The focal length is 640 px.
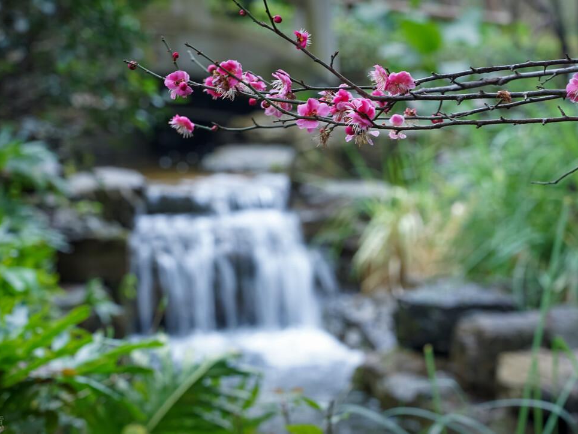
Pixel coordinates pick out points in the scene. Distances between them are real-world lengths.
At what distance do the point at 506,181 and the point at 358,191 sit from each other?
210 centimetres

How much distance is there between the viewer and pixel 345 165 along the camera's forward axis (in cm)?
747

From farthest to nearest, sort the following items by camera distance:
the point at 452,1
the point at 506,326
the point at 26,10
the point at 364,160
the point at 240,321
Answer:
the point at 452,1
the point at 364,160
the point at 240,321
the point at 26,10
the point at 506,326

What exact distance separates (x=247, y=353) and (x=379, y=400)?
4.78 feet

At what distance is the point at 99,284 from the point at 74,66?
136 centimetres

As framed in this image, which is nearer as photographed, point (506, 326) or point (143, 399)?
point (143, 399)

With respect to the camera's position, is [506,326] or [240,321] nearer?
[506,326]

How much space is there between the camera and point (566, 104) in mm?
4204

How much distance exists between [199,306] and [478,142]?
8.46ft

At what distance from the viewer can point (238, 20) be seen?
27.8ft

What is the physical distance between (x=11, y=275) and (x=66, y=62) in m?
1.69

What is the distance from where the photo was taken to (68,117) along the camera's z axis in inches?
193

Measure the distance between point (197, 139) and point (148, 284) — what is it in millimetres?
4901

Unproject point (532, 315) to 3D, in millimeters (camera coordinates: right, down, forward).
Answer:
(1247, 504, 3237)

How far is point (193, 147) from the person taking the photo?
984 cm

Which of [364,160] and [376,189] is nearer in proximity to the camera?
[376,189]

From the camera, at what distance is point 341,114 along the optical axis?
0.84 metres

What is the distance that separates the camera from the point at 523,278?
3733mm

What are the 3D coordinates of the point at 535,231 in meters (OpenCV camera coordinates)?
(1.50, 0.09, 3.83)

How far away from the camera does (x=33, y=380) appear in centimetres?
171

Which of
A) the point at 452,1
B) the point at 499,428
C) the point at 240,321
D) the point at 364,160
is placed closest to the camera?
the point at 499,428

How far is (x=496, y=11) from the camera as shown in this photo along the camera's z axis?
43.7 ft

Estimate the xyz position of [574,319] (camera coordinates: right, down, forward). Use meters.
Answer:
(1.41, 0.51, 3.12)
